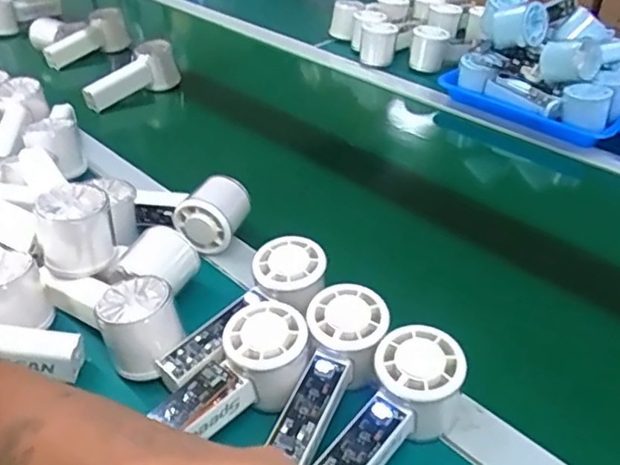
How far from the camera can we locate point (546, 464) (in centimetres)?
37.8

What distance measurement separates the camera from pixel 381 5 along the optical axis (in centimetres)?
112.6

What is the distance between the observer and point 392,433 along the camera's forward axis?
35.4cm

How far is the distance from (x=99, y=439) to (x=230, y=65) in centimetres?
110.4

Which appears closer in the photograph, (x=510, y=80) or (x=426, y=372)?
(x=426, y=372)

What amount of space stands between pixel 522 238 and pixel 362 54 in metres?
0.502

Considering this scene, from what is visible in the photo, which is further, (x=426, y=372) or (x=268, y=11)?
(x=268, y=11)

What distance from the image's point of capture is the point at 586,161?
0.723 m

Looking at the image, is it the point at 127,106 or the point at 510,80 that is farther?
the point at 127,106

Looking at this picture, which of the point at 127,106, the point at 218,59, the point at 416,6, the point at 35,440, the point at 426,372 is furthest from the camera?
the point at 218,59

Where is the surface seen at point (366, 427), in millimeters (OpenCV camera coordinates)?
(35, 121, 361)

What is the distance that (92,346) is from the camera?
1.495 ft

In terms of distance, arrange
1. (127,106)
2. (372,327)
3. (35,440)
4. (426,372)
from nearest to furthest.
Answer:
(35,440)
(426,372)
(372,327)
(127,106)

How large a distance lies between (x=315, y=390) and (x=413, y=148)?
683 mm

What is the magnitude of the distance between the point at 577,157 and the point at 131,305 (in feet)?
1.892

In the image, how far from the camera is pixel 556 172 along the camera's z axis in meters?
0.769

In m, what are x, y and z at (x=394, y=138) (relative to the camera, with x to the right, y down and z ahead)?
(0.148, -0.164, 1.019)

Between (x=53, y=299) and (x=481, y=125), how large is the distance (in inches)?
23.26

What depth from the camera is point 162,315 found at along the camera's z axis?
1.390 feet

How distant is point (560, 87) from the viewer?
765 millimetres

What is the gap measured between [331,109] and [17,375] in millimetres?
874

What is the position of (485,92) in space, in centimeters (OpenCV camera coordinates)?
(25.0, -20.0, 83.0)

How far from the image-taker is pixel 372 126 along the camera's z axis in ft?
3.420
